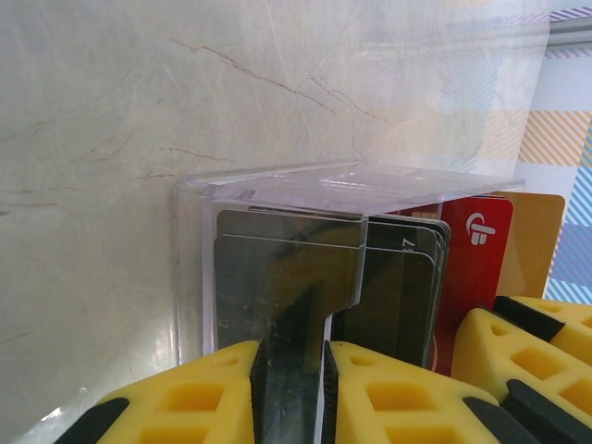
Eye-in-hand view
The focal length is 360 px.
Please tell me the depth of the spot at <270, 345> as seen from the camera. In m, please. The camera is 0.096m from the spot at <270, 345>.
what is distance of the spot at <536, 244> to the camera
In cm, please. Depth: 12.8cm.
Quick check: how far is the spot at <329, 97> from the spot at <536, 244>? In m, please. My estimate is 0.092m.
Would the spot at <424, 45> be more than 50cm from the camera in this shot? Nope.
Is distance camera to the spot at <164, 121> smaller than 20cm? Yep.
